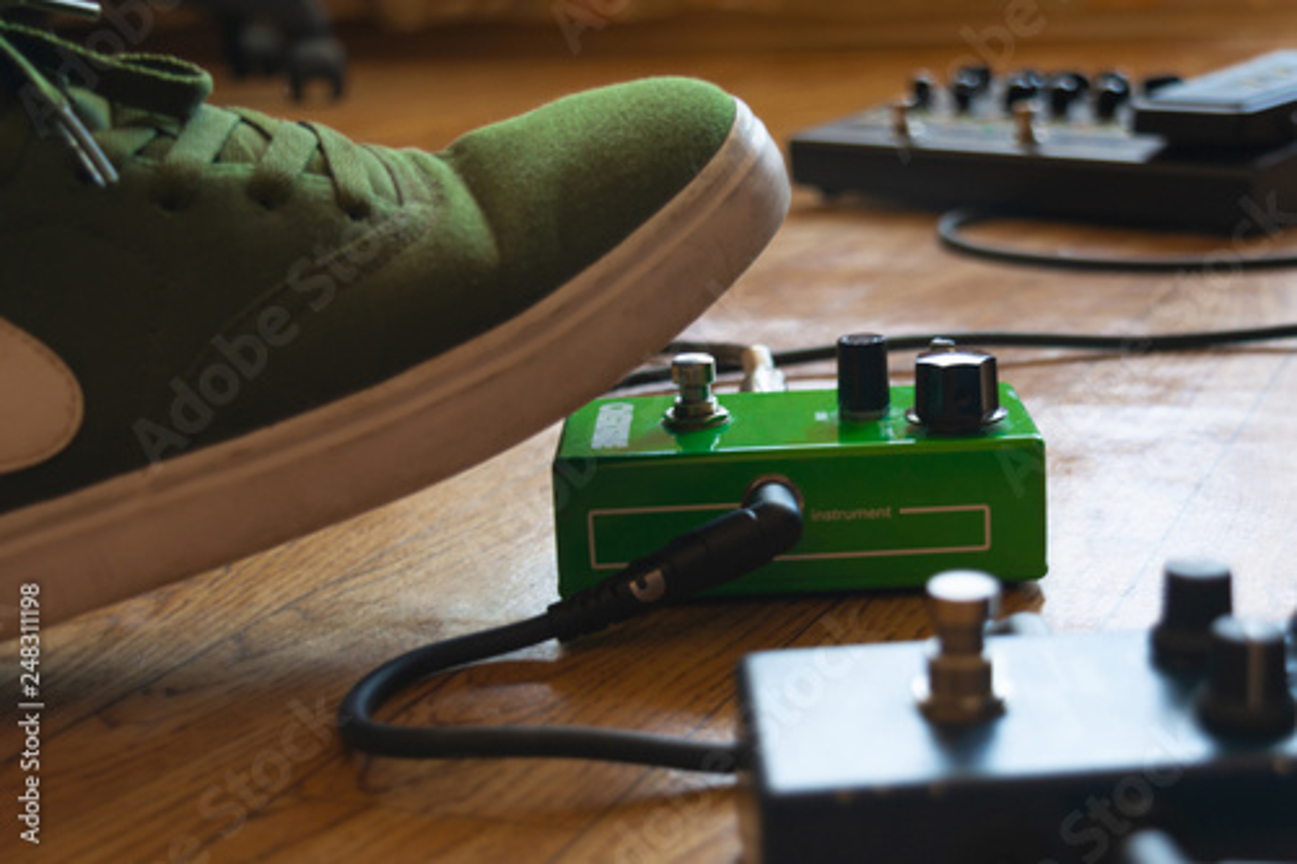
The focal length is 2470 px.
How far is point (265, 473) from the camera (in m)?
0.463
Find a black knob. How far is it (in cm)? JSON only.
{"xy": [1189, 613], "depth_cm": 37.7}
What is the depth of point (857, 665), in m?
0.383
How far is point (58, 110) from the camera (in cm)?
46.1
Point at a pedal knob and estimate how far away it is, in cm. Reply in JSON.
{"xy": [961, 649], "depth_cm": 36.8}
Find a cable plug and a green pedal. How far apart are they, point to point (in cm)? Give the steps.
Cable plug: at (691, 561), depth: about 45.0 cm
Green pedal: at (839, 465), depth: about 46.9 cm
Offset in the image plane: about 3.3 cm
Depth offset = 46.9 - 45.0 = 1.9 cm
Distance = sqrt(offset in the image plane^2 + depth offset^2) = sqrt(3.3^2 + 1.9^2) = 3.8 cm
